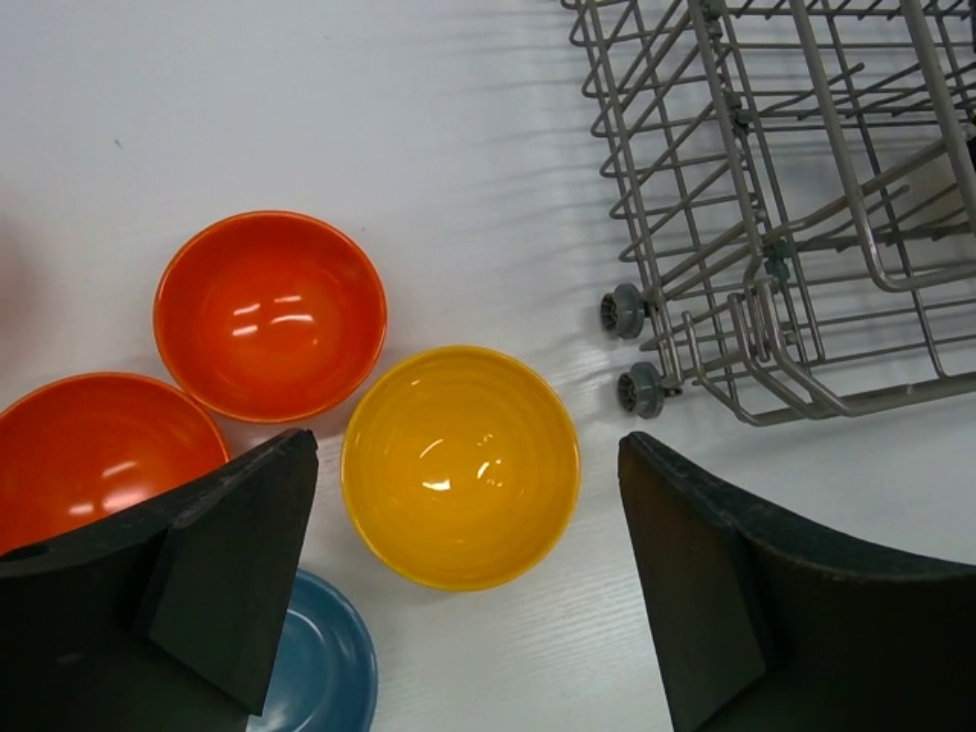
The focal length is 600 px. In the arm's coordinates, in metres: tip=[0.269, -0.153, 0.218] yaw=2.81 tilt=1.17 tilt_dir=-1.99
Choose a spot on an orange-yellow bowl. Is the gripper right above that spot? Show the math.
Orange-yellow bowl: pixel (459, 449)
Spot straight below the gripper: (410, 491)
Offset right in the image ≈ 0.027 m
Offset up in the image ≈ 0.023 m
Image right, in the arm's axes = (cos(yaw), sin(yaw)) = (cos(2.81), sin(2.81)) = (-0.946, 0.326)
Image up, in the arm's axes = (-sin(yaw), cos(yaw)) = (-0.326, -0.946)
Move = offset right × image right + offset up × image up = 0.027 × (-0.946, 0.326) + 0.023 × (-0.326, -0.946) = (-0.033, -0.013) m
Goal = tip + move = (0.269, -0.153) + (-0.033, -0.013) = (0.236, -0.166) m
Distance to move = √((-0.033)² + (-0.013)²) = 0.035 m
Lined up (within 0.02 m)? 0.035 ≥ 0.02, so no
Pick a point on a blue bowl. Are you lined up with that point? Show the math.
Blue bowl: pixel (324, 679)
Spot straight below the gripper: (410, 491)
Offset right in the image ≈ -0.040 m
Offset up in the image ≈ -0.095 m
Image right, in the arm's axes = (cos(yaw), sin(yaw)) = (cos(2.81), sin(2.81)) = (-0.946, 0.326)
Image up, in the arm's axes = (-sin(yaw), cos(yaw)) = (-0.326, -0.946)
Move = offset right × image right + offset up × image up = -0.040 × (-0.946, 0.326) + (-0.095) × (-0.326, -0.946) = (0.069, 0.077) m
Goal = tip + move = (0.269, -0.153) + (0.069, 0.077) = (0.338, -0.076) m
Distance to move = √(0.069² + 0.077²) = 0.103 m
Lined up (within 0.02 m)? 0.103 ≥ 0.02, so no
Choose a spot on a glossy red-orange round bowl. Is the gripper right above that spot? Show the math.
Glossy red-orange round bowl: pixel (269, 319)
Spot straight below the gripper: (410, 491)
Offset right in the image ≈ -0.080 m
Offset up in the image ≈ 0.090 m
Image right, in the arm's axes = (cos(yaw), sin(yaw)) = (cos(2.81), sin(2.81)) = (-0.946, 0.326)
Image up, in the arm's axes = (-sin(yaw), cos(yaw)) = (-0.326, -0.946)
Move = offset right × image right + offset up × image up = -0.080 × (-0.946, 0.326) + 0.090 × (-0.326, -0.946) = (0.046, -0.111) m
Goal = tip + move = (0.269, -0.153) + (0.046, -0.111) = (0.315, -0.264) m
Distance to move = √(0.046² + (-0.111)²) = 0.120 m
Lined up (within 0.02 m)? 0.120 ≥ 0.02, so no
